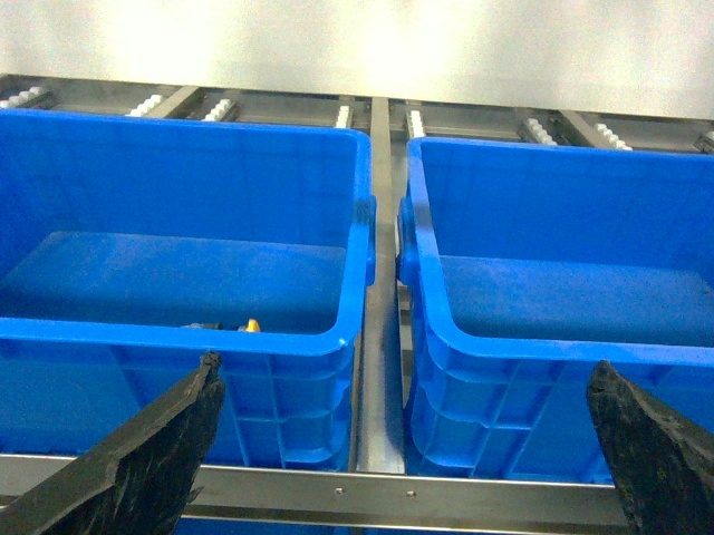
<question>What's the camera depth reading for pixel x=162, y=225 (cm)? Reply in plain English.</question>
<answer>From the lens, pixel x=162, y=225 is about 57.3 centimetres away.</answer>
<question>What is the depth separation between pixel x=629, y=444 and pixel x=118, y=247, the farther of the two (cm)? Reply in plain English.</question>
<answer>The depth gap between pixel x=629, y=444 and the farther pixel x=118, y=247 is 47.7 centimetres.</answer>
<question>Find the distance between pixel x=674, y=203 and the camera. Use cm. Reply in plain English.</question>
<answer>The estimated depth of pixel x=674, y=203 from the camera is 53.5 centimetres.</answer>
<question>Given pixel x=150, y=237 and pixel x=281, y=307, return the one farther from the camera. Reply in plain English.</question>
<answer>Comparing pixel x=281, y=307 and pixel x=150, y=237, the more distant object is pixel x=150, y=237.</answer>
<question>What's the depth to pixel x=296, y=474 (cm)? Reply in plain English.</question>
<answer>Pixel x=296, y=474 is at a depth of 34.1 centimetres.</answer>
